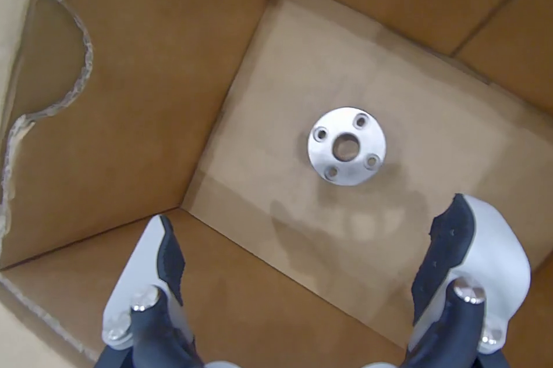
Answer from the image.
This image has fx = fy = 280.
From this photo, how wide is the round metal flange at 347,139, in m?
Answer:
Around 0.058 m
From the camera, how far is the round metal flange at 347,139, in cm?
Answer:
Around 21.7 cm
